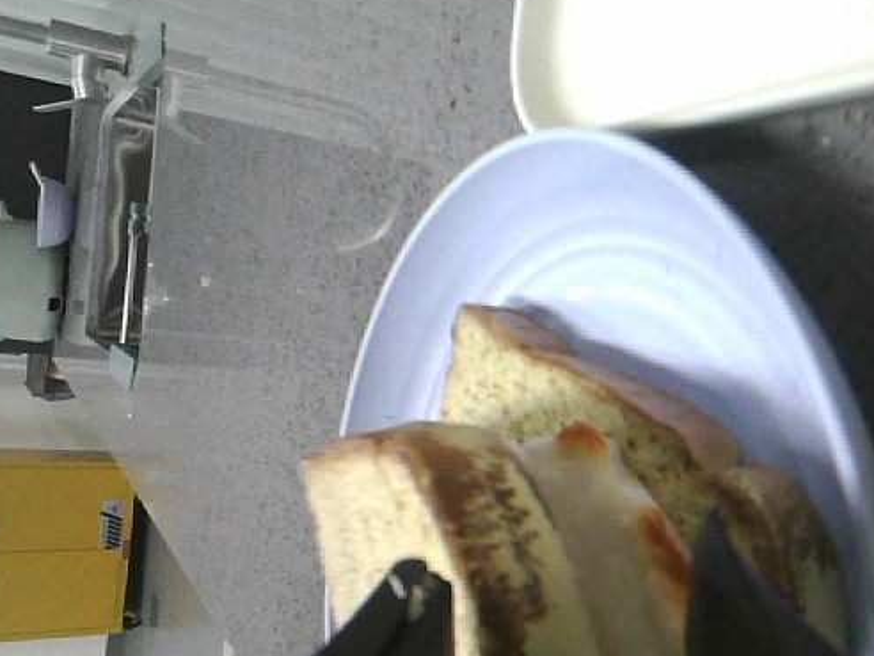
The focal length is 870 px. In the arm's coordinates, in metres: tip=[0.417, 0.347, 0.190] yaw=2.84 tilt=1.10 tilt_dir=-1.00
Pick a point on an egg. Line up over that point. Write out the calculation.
Egg: at (608, 543)
Spot straight below the gripper: (818, 613)
Error right in the picture ~ -0.026 m
Error up in the picture ~ 0.013 m
Picture right, in the arm's axes = (cos(yaw), sin(yaw)) = (cos(2.84), sin(2.84)) = (-0.955, 0.297)
Picture up, in the arm's axes = (-sin(yaw), cos(yaw)) = (-0.297, -0.955)
Move = error right * picture right + error up * picture up = -0.026 * (-0.955, 0.297) + 0.013 * (-0.297, -0.955) = (0.021, -0.020) m
Target = tip + move = (0.417, 0.347) + (0.021, -0.020) = (0.438, 0.327) m
Distance to move = sqrt(0.021**2 + (-0.020)**2) = 0.029 m
Lined up before the move (within 0.02 m)? 0.029 >= 0.02, so no
